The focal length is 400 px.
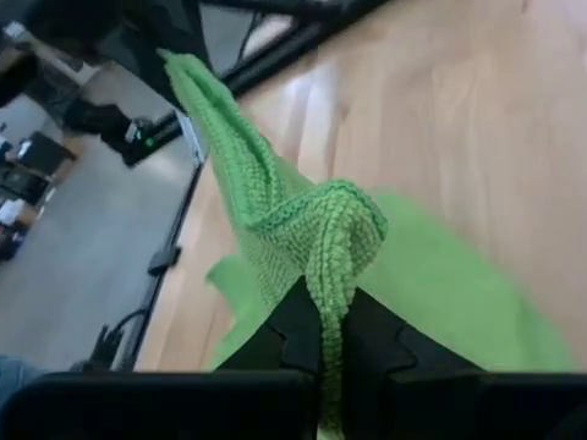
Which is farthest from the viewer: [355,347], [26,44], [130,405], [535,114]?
[535,114]

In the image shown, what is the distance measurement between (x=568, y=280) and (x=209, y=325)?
0.858ft

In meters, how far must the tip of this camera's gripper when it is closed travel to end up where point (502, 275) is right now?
0.145

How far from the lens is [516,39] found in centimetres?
28.0

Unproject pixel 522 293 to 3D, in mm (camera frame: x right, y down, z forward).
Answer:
(114, 37, 199)

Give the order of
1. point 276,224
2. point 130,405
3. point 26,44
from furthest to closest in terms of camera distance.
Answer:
point 26,44
point 276,224
point 130,405

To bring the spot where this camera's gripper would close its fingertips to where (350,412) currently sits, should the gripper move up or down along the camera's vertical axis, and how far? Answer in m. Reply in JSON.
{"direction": "down", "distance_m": 0.019}

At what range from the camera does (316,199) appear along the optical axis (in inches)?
3.87

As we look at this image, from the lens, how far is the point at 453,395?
0.133ft

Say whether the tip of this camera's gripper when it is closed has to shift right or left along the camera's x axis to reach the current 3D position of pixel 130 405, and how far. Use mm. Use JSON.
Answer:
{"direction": "left", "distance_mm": 21}

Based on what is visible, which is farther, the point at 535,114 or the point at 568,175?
the point at 535,114

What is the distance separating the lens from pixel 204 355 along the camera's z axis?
1.071ft

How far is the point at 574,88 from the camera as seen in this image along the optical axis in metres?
0.235

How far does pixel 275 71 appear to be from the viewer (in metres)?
0.523

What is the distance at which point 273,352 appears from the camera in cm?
6.3

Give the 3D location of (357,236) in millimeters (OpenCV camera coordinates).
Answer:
(16, 4, 98)

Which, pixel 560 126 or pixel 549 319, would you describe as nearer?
pixel 549 319

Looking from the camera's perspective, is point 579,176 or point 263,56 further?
point 263,56

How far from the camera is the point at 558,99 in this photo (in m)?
0.239

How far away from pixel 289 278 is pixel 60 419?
0.262 feet

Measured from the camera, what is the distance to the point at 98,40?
6.66 inches

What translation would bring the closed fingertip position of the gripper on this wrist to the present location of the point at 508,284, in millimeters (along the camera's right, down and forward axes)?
(104, 14, 97)

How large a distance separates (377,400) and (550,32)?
29.9 centimetres

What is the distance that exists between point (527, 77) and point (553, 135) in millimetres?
53

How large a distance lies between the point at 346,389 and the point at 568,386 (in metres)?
0.051

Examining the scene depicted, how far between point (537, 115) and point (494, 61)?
0.064 metres

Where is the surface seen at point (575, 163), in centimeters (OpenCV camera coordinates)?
(15.0, -3.0, 21.4)
